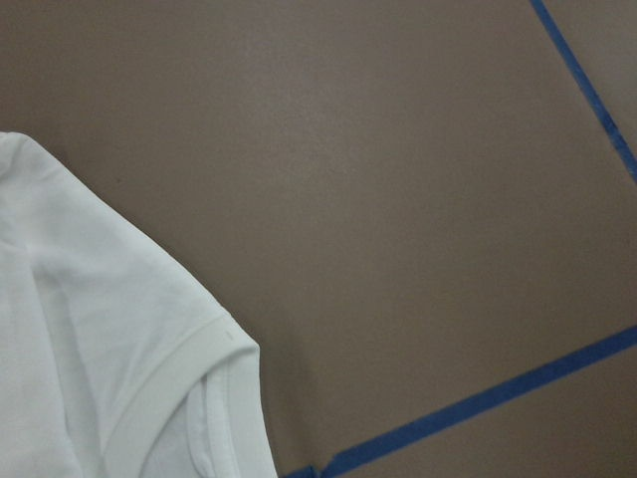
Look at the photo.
point (612, 214) depth value = 30.1 centimeters
measured depth of point (604, 230) = 29.6 centimeters
point (495, 321) camera distance = 26.9 centimeters
farther of point (288, 284) and point (288, 19) = point (288, 19)
lens-to-point (563, 58) distance = 33.9 centimeters
point (288, 19) → point (604, 230) length = 25.5 centimeters
